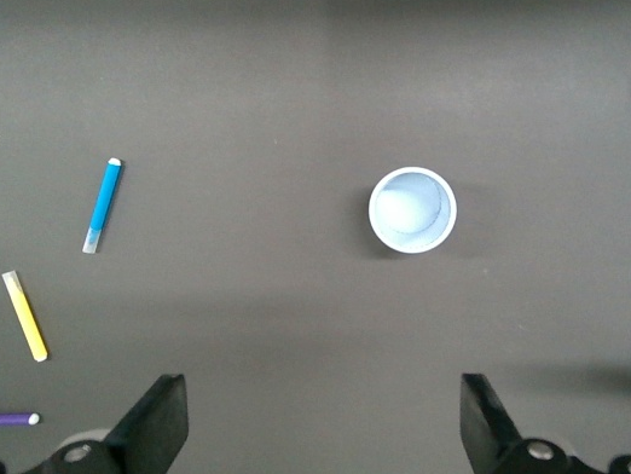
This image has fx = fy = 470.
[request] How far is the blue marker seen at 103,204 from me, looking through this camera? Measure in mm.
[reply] 631 millimetres
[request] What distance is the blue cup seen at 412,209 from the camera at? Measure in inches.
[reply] 22.3 inches
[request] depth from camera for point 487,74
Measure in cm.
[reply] 54.1 centimetres
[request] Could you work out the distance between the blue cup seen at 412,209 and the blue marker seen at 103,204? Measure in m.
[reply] 0.403 metres
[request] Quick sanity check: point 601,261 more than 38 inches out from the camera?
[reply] no
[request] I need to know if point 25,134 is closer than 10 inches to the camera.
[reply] no
